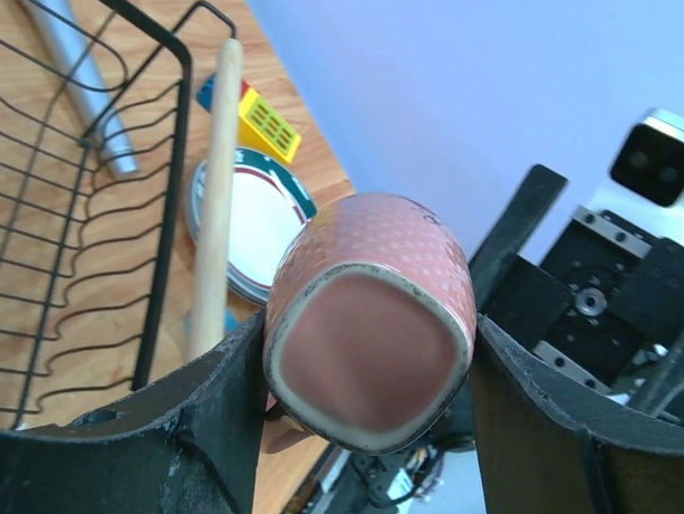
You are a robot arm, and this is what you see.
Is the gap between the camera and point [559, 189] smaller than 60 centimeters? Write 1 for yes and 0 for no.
1
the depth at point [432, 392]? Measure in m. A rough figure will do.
I'd estimate 0.11 meters.
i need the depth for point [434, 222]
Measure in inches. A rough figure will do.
Roughly 5 inches.
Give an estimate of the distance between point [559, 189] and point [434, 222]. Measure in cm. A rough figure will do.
Roughly 16 centimeters in a straight line.
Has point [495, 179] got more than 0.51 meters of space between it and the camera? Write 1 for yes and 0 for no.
1
